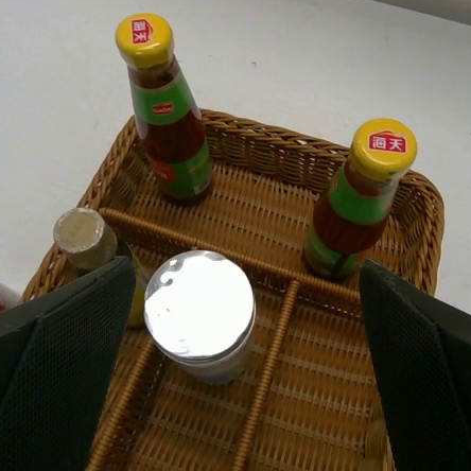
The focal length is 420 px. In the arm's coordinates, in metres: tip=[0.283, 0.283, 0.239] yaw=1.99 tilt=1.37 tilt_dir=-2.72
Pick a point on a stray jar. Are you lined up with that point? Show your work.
Stray jar: pixel (201, 303)
Spot straight below the gripper: (249, 318)
Offset right in the image ≈ -0.024 m
Offset up in the image ≈ 0.007 m
Image right, in the arm's axes = (cos(yaw), sin(yaw)) = (cos(1.99), sin(1.99)) = (-0.407, 0.913)
Image up, in the arm's axes = (-sin(yaw), cos(yaw)) = (-0.913, -0.407)
Move = offset right × image right + offset up × image up = -0.024 × (-0.407, 0.913) + 0.007 × (-0.913, -0.407) = (0.003, -0.025) m
Goal = tip + move = (0.283, 0.283) + (0.003, -0.025) = (0.286, 0.258) m
Length of the move = √(0.003² + (-0.025)²) = 0.025 m
Lined up (within 0.02 m)? 0.025 ≥ 0.02, so no
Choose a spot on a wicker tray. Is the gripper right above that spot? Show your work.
Wicker tray: pixel (301, 410)
Spot straight below the gripper: (249, 318)
Offset right in the image ≈ 0.039 m
Offset up in the image ≈ -0.035 m
Image right, in the arm's axes = (cos(yaw), sin(yaw)) = (cos(1.99), sin(1.99)) = (-0.407, 0.913)
Image up, in the arm's axes = (-sin(yaw), cos(yaw)) = (-0.913, -0.407)
Move = offset right × image right + offset up × image up = 0.039 × (-0.407, 0.913) + (-0.035) × (-0.913, -0.407) = (0.016, 0.050) m
Goal = tip + move = (0.283, 0.283) + (0.016, 0.050) = (0.299, 0.333) m
Length of the move = √(0.016² + 0.050²) = 0.052 m
Lined up (within 0.02 m)? 0.052 ≥ 0.02, so no
